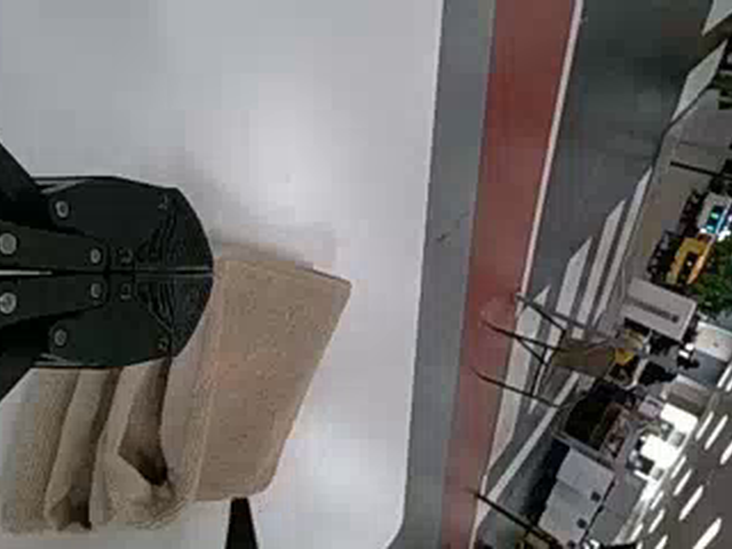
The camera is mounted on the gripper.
Q1. If you measured straight from the spot at pixel 316,465 to the spot at pixel 575,280 with a ruler, what would you get (m)?
A1. Roughly 4.84 meters.

Q2. Tell me the distance from the viewpoint to the spot at pixel 637,184. [m]
A2. Roughly 5.48 meters.

Q3. Say the depth of the spot at pixel 605,209. [m]
A3. Roughly 4.74 meters.

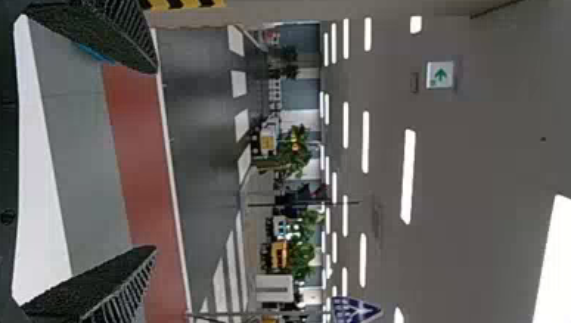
Q4. If you measured straight from the spot at pixel 402,12 to the spot at pixel 366,227 with a ruler, what would you get (m)?
A4. Roughly 5.04 meters.

Q5. Tell me the distance from the viewpoint to the spot at pixel 179,210. [m]
A5. Roughly 3.35 meters.

Q6. Say the depth of the spot at pixel 195,224. [m]
A6. Roughly 3.88 meters.

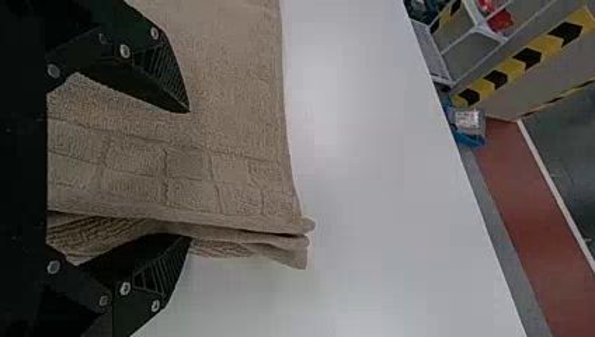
Q7. If you measured straight from the spot at pixel 77,245 to the spot at pixel 361,131 with a ruler, what would you get (m)?
A7. Roughly 0.25 meters.

Q8. Tell me the distance from the viewpoint to the spot at pixel 361,131. [m]
A8. Roughly 0.31 meters.

Q9. Say the depth of the spot at pixel 486,181. [m]
A9. Roughly 1.96 meters.

